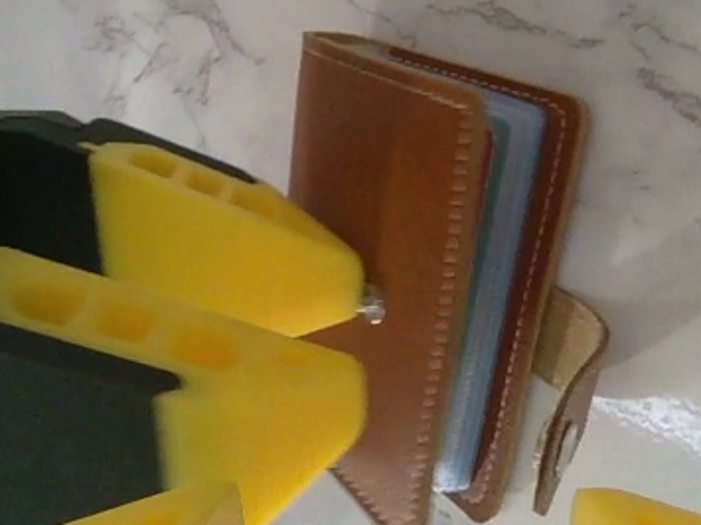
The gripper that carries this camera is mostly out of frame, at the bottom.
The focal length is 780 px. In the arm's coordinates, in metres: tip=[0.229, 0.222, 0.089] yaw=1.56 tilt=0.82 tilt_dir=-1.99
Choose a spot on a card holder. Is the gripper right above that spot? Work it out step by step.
Card holder: pixel (391, 119)
Going straight down, the gripper lands at: (696, 371)
Error right in the picture ≈ -0.051 m
Error up in the picture ≈ 0.047 m
Picture right, in the arm's axes = (cos(yaw), sin(yaw)) = (cos(1.56), sin(1.56)) = (0.011, 1.000)
Picture up, in the arm's axes = (-sin(yaw), cos(yaw)) = (-1.000, 0.011)
Move = error right × picture right + error up × picture up = -0.051 × (0.011, 1.000) + 0.047 × (-1.000, 0.011) = (-0.048, -0.050) m
Target = tip + move = (0.229, 0.222) + (-0.048, -0.050) = (0.181, 0.172) m
Length of the move = √((-0.048)² + (-0.050)²) = 0.069 m
Lined up (within 0.02 m)? 0.069 ≥ 0.02, so no
